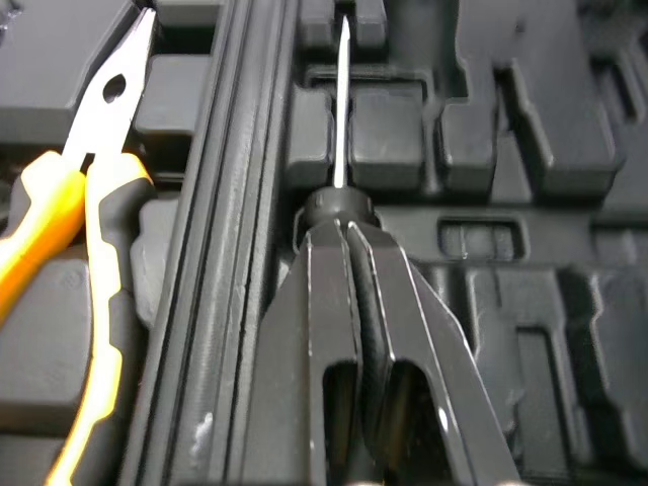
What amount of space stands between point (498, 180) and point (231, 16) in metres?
0.100

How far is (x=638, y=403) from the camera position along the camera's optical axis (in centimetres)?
8.6

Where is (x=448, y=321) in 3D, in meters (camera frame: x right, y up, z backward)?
(0.020, -0.013, -0.065)

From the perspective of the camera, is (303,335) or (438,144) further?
(438,144)

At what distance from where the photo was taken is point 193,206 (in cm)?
10.0

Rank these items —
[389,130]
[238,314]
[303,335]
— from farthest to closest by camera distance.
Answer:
1. [389,130]
2. [238,314]
3. [303,335]

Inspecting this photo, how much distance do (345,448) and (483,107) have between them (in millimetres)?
102

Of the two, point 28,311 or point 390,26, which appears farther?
point 390,26

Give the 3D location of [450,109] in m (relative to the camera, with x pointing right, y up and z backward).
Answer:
(0.038, 0.039, -0.119)

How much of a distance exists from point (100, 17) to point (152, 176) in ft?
0.219

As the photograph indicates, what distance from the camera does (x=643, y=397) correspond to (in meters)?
0.086

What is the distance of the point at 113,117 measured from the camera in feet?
0.399

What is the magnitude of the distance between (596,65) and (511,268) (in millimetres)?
90

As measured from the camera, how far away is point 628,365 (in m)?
0.090

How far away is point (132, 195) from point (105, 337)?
3.8cm

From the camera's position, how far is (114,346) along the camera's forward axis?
3.60 inches

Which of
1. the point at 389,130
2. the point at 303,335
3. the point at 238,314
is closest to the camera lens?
the point at 303,335

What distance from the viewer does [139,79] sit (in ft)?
0.419

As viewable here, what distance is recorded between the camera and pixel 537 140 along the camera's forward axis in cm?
11.4

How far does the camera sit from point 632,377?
8.8 centimetres

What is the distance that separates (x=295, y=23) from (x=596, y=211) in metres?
0.111

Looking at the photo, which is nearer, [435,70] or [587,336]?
[587,336]

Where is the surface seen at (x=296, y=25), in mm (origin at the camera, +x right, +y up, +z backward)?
(-9, 72, -131)
